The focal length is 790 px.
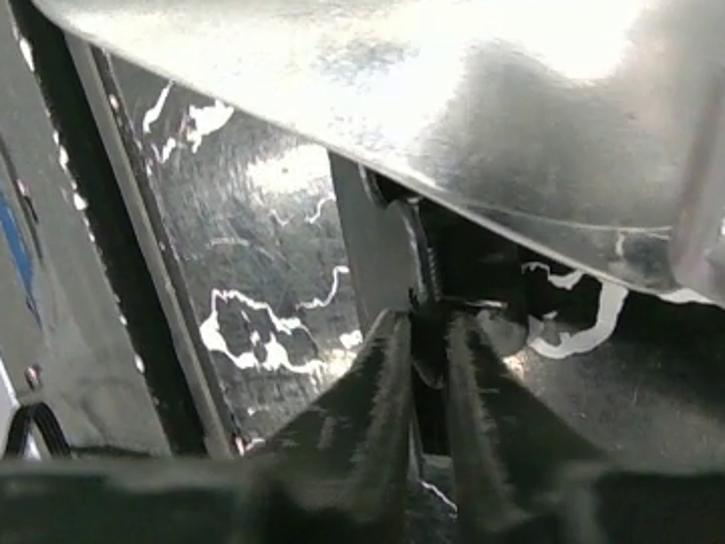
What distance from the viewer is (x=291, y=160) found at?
18.6 cm

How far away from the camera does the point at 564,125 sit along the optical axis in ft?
0.270

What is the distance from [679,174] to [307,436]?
50 mm

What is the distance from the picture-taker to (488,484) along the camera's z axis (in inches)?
2.92

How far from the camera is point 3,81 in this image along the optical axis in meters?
0.274

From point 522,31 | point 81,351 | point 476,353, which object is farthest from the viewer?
point 81,351

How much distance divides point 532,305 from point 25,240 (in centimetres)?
22.0

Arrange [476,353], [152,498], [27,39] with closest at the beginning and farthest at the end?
[152,498] → [476,353] → [27,39]

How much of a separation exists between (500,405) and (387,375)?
0.063 ft

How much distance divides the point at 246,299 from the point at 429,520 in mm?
76

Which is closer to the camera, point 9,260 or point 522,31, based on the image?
point 522,31

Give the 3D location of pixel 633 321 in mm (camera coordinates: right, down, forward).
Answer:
(48, 9, 136)

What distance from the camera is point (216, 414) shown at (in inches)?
11.15

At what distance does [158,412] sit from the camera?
281mm

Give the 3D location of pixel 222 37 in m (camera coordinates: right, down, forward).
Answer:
(-0.016, -0.027, 0.093)

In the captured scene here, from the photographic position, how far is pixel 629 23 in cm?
7.6

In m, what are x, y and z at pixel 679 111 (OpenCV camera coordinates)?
(0.033, -0.017, 0.079)

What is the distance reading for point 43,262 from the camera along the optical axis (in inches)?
11.79

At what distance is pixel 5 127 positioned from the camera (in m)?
0.285

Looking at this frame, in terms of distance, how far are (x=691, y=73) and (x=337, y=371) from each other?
0.138 m

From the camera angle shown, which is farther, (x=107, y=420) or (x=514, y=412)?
(x=107, y=420)

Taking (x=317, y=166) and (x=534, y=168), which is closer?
(x=534, y=168)
